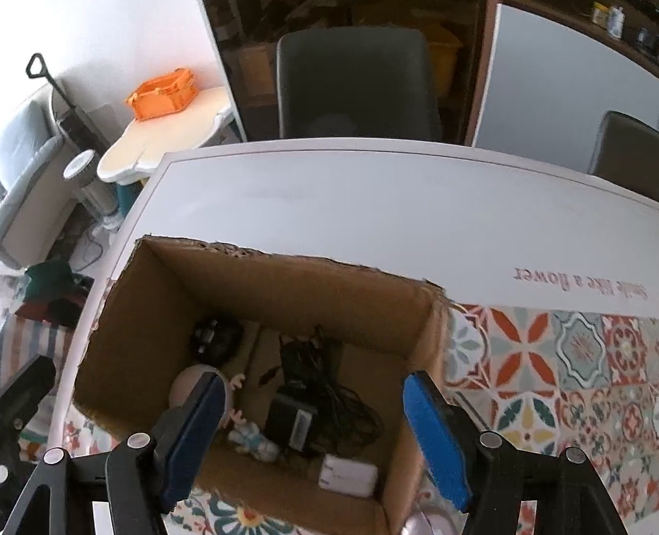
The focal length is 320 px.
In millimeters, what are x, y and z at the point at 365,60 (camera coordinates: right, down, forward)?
(91, -499, 643)

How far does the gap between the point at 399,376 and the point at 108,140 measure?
2084 millimetres

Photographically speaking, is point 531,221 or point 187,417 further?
point 531,221

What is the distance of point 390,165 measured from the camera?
0.467 meters

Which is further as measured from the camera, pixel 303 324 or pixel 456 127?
pixel 456 127

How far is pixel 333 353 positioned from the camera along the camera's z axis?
0.987ft

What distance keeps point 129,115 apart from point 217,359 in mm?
1758

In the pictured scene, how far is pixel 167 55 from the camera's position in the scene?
1.102 m

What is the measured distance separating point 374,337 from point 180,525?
284 mm

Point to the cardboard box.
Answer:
(423,347)

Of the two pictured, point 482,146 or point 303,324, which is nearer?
point 303,324

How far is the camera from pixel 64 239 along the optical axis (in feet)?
4.922

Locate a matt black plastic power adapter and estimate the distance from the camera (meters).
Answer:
[291,422], 0.233 meters

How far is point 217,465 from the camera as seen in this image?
17.8 centimetres

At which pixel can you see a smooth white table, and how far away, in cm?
(387, 197), 43.0 cm

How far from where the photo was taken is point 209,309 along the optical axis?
0.316 meters

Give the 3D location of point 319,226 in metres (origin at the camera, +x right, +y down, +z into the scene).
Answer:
(-0.013, -0.054, 0.411)

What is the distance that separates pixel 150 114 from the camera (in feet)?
3.821

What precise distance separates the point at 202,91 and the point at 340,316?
4.798 ft

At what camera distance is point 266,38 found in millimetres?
883
